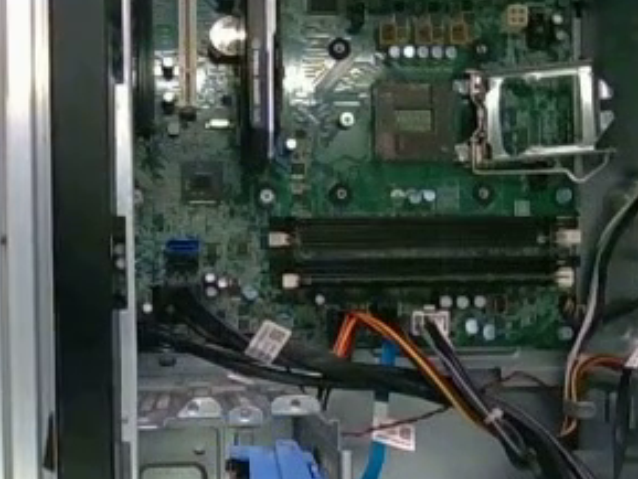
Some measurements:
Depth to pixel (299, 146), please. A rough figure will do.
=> About 46 centimeters from the camera.
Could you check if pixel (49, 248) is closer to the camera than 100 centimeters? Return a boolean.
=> True
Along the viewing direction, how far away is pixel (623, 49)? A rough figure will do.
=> Looks like 45 centimeters.
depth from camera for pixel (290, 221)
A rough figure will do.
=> That's 44 centimeters.
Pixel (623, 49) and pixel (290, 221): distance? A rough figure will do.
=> Roughly 18 centimeters.
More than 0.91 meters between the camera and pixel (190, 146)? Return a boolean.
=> False
